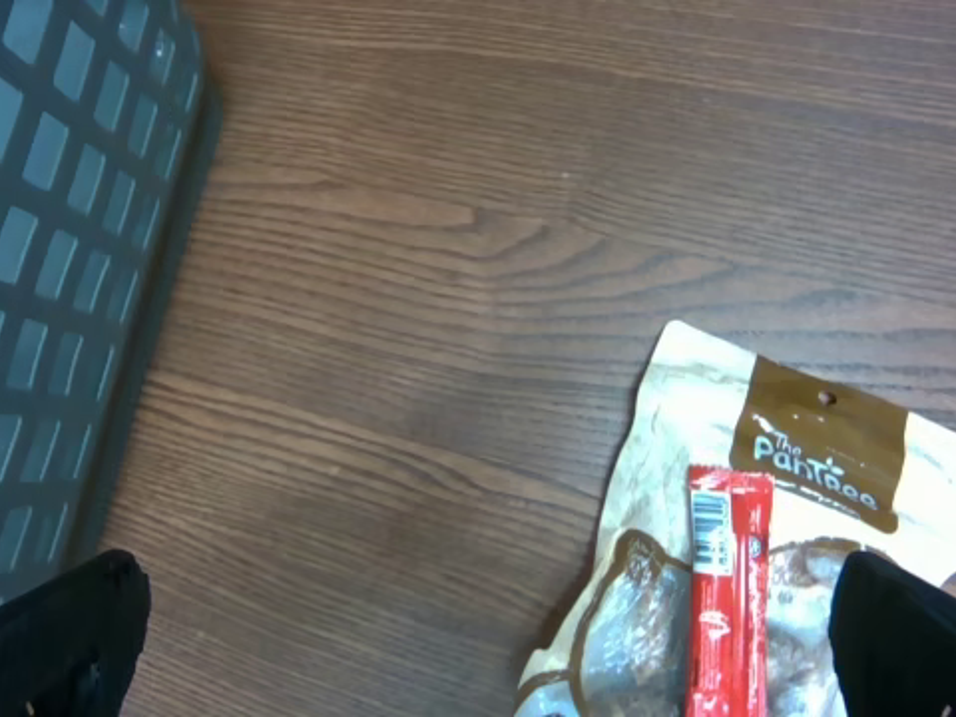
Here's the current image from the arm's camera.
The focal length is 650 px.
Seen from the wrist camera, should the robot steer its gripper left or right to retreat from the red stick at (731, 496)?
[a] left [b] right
[a] left
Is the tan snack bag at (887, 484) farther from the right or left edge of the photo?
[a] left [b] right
[a] left
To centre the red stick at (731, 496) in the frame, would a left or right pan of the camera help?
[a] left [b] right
[b] right
